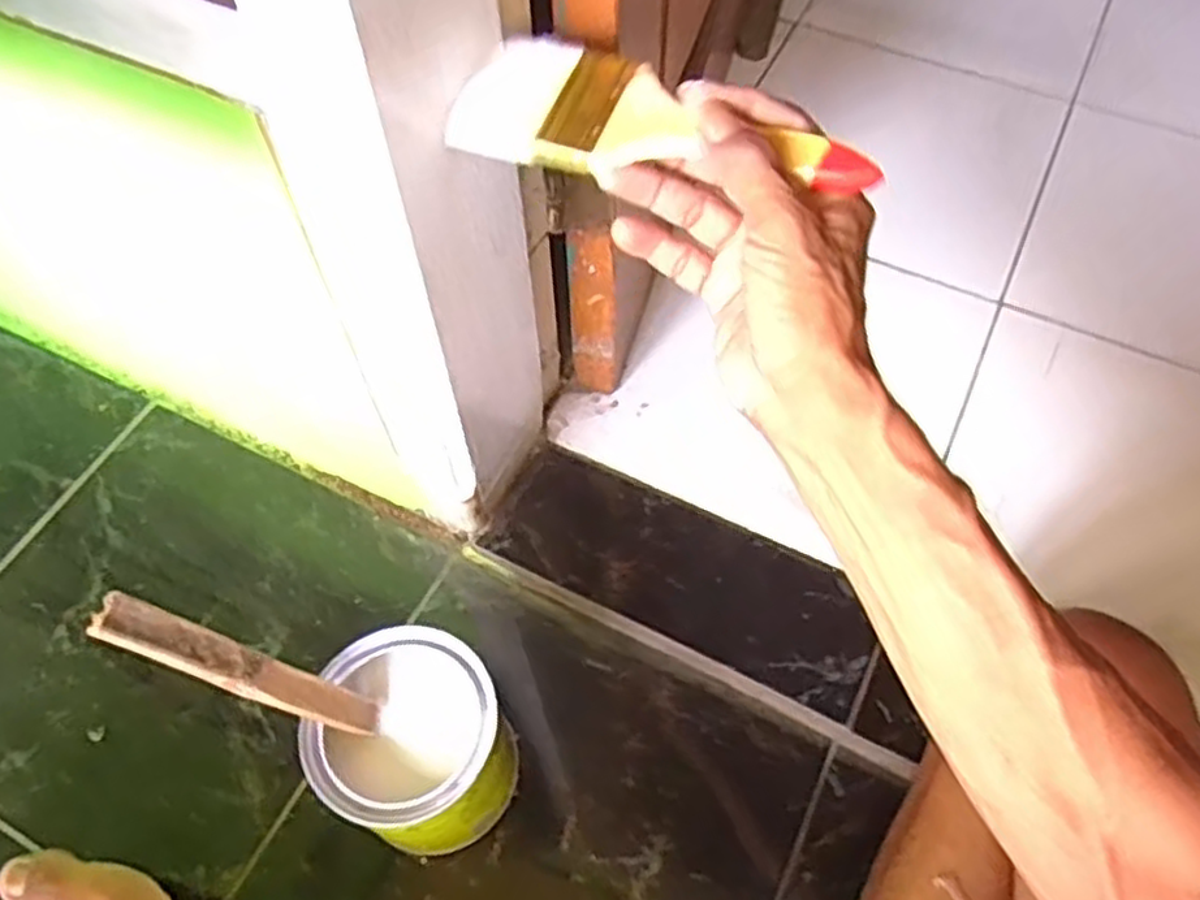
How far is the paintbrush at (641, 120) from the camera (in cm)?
36.8
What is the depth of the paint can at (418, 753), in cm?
52.2
